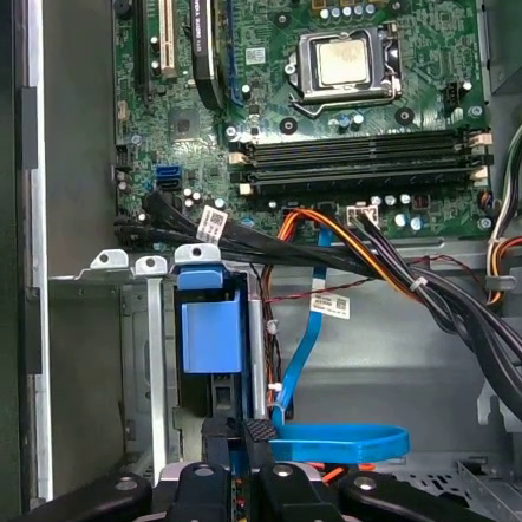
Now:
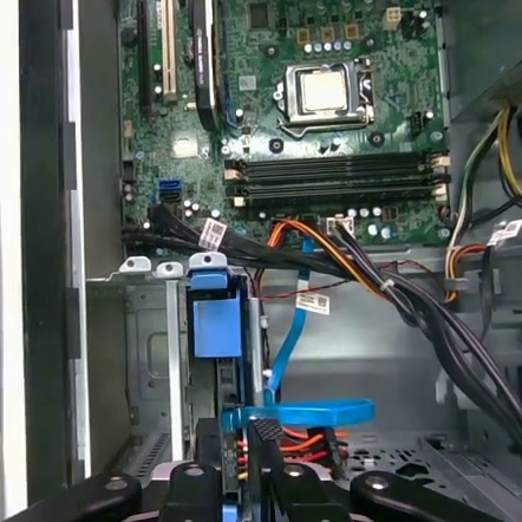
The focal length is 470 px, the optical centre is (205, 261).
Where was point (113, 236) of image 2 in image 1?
[104, 229]
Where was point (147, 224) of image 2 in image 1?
[142, 216]
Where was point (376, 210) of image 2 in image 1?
[404, 198]
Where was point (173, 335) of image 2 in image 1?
[155, 344]
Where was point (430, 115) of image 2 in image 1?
[468, 86]
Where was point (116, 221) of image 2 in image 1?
[108, 212]
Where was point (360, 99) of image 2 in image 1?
[385, 71]
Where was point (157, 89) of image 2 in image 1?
[154, 64]
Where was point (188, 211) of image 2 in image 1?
[188, 201]
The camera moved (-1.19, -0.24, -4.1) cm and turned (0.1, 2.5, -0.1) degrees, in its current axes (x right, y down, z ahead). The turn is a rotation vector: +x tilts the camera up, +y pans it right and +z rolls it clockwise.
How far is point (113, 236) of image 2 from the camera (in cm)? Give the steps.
Match in image 1: (104, 229)
Lens distortion: small
Without the rotation = (104, 229) rotated by (-0.1, -2.5, 0.1) degrees = (82, 229)
Disparity in x = 82 - 113 = -31 px
Pixels from centre = 82 - 205 = -123 px
Depth = (focal length * move right - pixels from centre * move ahead) / disparity = (470 * (-1.19) - (-123) * (-4.1)) / (-31) = (-559.3 - 504.3) / (-31) = -1063.6 / (-31) = 34.3 cm
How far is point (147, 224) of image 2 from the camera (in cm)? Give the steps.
Match in image 1: (142, 216)
Lens distortion: small
Without the rotation = (142, 216) rotated by (-0.1, -2.5, 0.1) degrees = (121, 216)
Disparity in x = 121 - 147 = -26 px
Pixels from centre = 121 - 205 = -84 px
Depth = (focal length * move right - pixels from centre * move ahead) / disparity = (470 * (-1.19) - (-84) * (-4.1)) / (-26) = (-559.3 - 344.4) / (-26) = -903.7 / (-26) = 34.8 cm
